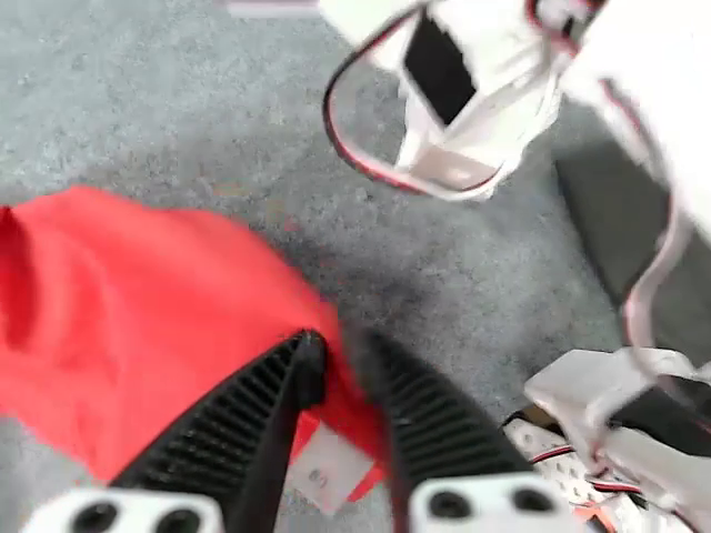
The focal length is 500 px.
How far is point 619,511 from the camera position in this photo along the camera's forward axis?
282mm

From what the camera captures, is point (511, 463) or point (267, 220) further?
point (267, 220)

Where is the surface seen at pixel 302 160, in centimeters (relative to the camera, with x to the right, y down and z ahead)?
(-2.5, -6.5, 33.1)

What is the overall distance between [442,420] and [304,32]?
311 mm

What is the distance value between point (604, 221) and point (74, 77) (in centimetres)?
35.9

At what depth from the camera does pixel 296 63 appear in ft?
1.115

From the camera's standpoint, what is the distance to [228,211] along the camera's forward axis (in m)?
0.325

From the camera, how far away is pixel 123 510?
0.235 ft

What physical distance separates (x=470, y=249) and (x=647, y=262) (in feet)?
0.359

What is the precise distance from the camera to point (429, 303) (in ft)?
1.049

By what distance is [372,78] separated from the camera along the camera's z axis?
0.338m

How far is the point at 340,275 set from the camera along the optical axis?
12.64 inches

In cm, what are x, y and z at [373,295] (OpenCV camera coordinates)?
(2.0, 2.3, 32.0)

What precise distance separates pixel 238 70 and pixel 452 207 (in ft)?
0.554

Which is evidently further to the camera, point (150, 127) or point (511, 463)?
point (150, 127)

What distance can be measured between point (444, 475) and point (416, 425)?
0.043 ft

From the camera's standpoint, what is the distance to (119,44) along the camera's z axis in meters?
0.340

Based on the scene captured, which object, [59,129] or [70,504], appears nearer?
[70,504]

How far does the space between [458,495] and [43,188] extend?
33.5 centimetres

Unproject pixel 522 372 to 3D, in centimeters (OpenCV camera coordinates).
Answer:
(11.2, 7.0, 31.3)

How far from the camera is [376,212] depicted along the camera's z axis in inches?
12.85
